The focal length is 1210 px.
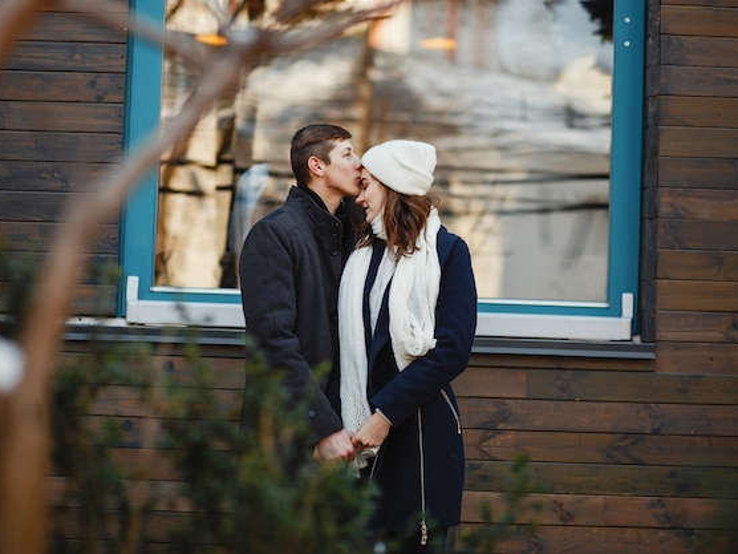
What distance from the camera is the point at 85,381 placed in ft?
7.39

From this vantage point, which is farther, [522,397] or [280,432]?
[522,397]

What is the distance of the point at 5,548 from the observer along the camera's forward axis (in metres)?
1.67

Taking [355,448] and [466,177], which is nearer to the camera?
[355,448]

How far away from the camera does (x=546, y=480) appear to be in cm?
485

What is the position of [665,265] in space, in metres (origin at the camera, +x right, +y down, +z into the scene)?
(1.21, -0.05, 4.91)

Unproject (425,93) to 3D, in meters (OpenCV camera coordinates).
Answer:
(0.24, -0.79, 5.21)

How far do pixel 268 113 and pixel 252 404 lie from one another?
3106mm

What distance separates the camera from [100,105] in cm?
494

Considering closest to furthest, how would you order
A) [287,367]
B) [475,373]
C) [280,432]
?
1. [280,432]
2. [287,367]
3. [475,373]

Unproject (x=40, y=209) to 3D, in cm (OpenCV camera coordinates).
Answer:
(-135, -28, 494)

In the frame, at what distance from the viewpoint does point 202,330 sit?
492 cm

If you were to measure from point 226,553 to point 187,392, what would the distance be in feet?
0.97

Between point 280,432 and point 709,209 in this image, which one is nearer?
point 280,432

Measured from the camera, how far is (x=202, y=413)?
220 centimetres

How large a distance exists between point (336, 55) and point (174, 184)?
893mm

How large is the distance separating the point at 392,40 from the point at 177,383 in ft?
10.9

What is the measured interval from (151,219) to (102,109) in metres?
0.49

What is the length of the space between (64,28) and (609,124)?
7.62ft

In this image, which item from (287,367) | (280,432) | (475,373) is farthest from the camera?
(475,373)

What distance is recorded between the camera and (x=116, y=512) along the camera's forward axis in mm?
2297

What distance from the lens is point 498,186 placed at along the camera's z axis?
205 inches

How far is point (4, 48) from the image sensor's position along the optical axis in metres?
1.56
